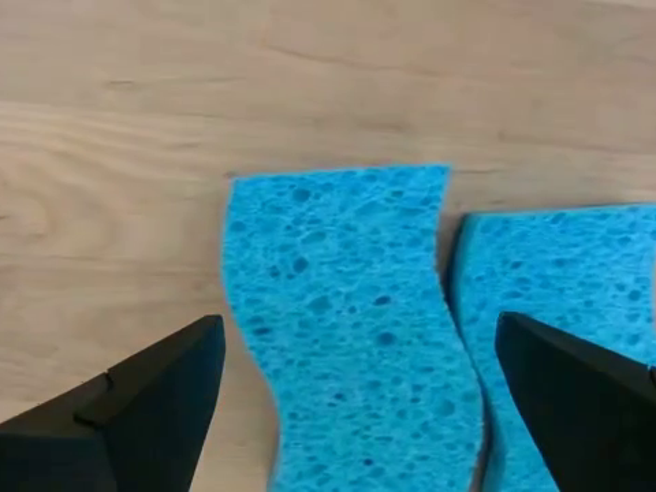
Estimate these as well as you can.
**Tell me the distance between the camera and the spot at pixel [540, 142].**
around 15.1 cm

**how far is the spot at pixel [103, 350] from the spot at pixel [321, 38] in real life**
around 12.6 cm

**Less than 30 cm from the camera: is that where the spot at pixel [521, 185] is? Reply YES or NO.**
YES

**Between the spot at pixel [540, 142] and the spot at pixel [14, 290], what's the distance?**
around 18.3 cm

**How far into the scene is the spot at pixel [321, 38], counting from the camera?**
around 14.2 cm

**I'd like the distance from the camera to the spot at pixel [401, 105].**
around 14.6 cm

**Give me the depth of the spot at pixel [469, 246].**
around 14.1 cm

